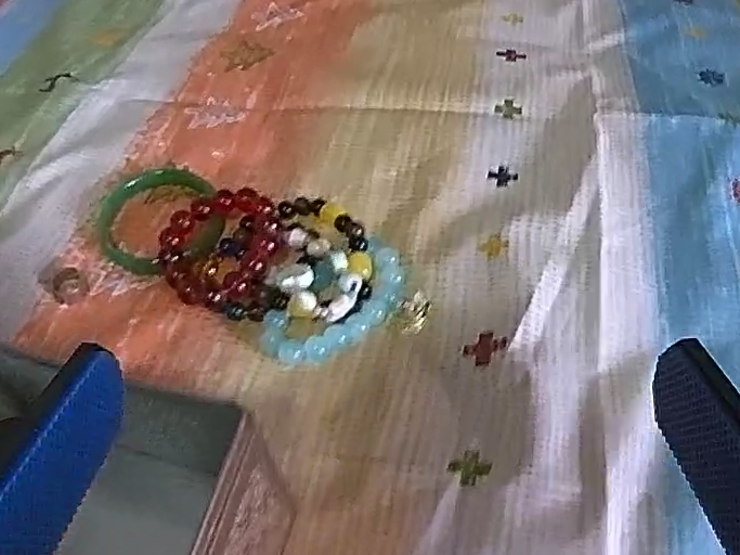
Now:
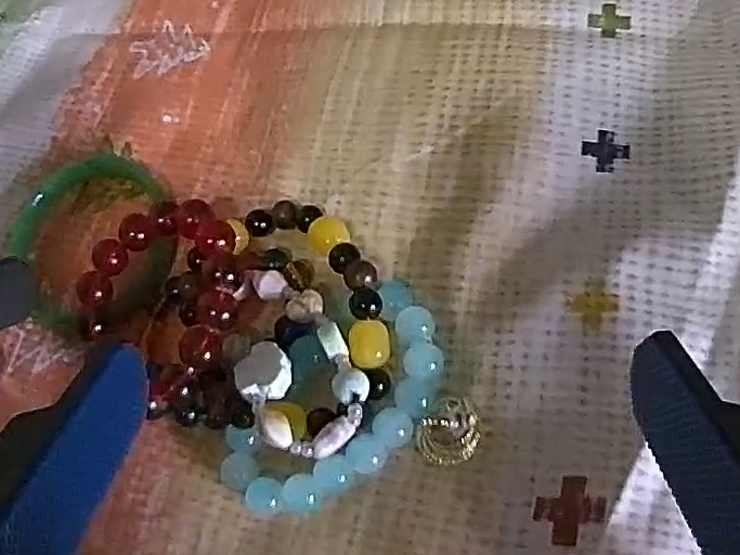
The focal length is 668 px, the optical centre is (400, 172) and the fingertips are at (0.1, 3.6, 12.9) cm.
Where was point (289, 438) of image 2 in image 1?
[311, 308]
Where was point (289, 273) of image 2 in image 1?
[307, 232]
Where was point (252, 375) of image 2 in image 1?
[288, 277]
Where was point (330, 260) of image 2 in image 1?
[334, 225]
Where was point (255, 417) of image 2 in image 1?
[288, 300]
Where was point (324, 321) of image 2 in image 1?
[332, 252]
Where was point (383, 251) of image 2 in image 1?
[366, 224]
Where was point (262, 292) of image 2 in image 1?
[290, 241]
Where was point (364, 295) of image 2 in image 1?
[357, 239]
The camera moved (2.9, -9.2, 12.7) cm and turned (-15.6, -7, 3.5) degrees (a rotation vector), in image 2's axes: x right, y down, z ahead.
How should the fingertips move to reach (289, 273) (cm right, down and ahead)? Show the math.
Match in image 1: (307, 232)
Lens distortion: small
Corrected for the turn = (307, 232) rotated by (15.6, 7, -3.5) degrees = (387, 52)
Parallax in y = 52 - 273 = -221 px
Pixels from centre = 52 - 172 = -120 px
Depth = (focal length * move down - pixels from centre * move ahead) / parallax = (668 * (-9.2) - (-120) * 12.7) / (-221) = (-6145.6 - (-1524)) / (-221) = -4621.6 / (-221) = 20.9 cm
Right of the camera = (x - centre x) * depth / focal length = (289 - 400) * 20.9 / 668 = -3.5 cm
Down from the camera = (y - centre y) * depth / focal length = (273 - 172) * 20.9 / 668 = 3.2 cm
Offset = (right, down, depth) - fingertips = (-3.5, 3.2, 20.9) - (0.1, 3.6, 12.9) = (-3.6, -0.4, 8.0) cm
Would closing now pinch that exact spot? no
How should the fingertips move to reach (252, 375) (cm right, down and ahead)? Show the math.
Match in image 1: (288, 277)
Lens distortion: small
Corrected for the turn = (288, 277) rotated by (15.6, 7, -3.5) degrees = (372, 98)
Parallax in y = 98 - 375 = -277 px
Pixels from centre = 98 - 172 = -74 px
Depth = (focal length * move down - pixels from centre * move ahead) / parallax = (668 * (-9.2) - (-74) * 12.7) / (-277) = (-6145.6 - (-939.8)) / (-277) = -5205.8 / (-277) = 18.8 cm
Right of the camera ~ -4.4 cm
Down from the camera ~ 6.0 cm
Offset = (right, down, depth) - fingertips = (-4.4, 6.0, 18.8) - (0.1, 3.6, 12.9) = (-4.5, 2.4, 5.9) cm
Would closing now pinch that exact spot? no
